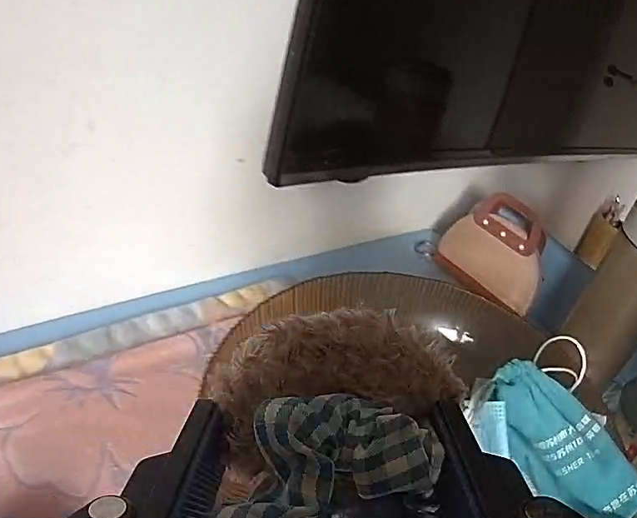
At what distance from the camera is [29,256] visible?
321mm

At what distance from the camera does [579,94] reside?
0.413m

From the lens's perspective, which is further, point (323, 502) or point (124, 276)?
point (124, 276)

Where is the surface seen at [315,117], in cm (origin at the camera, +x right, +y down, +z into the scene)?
(-0.2, -7.5, 26.4)

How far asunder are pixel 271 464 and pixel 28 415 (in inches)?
10.57

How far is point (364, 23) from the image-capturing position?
0.245m

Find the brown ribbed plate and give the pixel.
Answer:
[370,300]

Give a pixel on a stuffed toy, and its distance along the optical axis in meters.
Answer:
(342, 353), 0.102 meters

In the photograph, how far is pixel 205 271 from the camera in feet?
1.429

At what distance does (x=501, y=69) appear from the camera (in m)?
0.328

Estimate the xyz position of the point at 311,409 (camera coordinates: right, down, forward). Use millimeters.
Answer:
(-1, 28, 91)

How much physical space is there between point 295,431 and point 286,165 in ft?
0.663

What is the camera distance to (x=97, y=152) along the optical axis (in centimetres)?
31.4

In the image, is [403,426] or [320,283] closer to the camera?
[403,426]

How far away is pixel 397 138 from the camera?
0.309 m

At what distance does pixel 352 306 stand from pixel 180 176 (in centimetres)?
15.7

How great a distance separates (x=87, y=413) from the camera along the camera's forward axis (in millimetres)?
298

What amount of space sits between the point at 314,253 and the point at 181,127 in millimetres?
210

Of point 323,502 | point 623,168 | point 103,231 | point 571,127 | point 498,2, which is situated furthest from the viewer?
point 623,168
